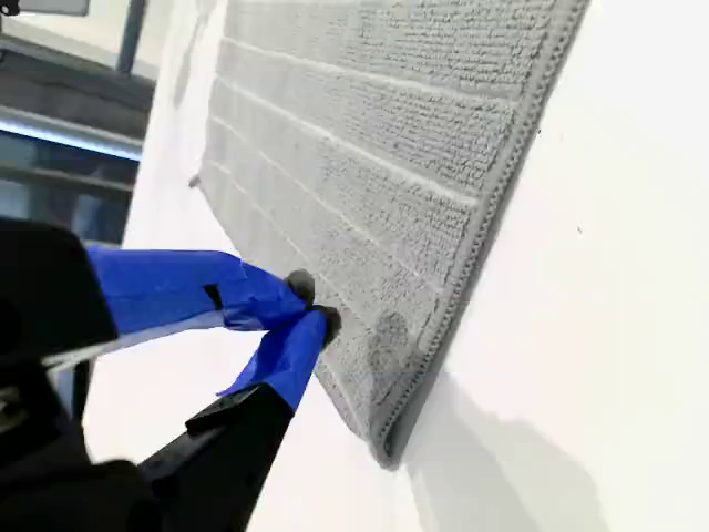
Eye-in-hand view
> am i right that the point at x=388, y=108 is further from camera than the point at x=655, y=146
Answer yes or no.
Yes
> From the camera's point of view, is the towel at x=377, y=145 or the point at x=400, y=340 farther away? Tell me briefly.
I think the towel at x=377, y=145.
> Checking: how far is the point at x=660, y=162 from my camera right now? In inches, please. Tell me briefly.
Its depth is about 3.5 in.
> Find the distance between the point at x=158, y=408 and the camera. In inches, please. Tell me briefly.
Close to 14.9 in.
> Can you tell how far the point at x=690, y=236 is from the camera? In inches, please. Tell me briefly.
About 3.3 in.
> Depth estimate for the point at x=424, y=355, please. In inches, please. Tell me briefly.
Approximately 5.1 in.
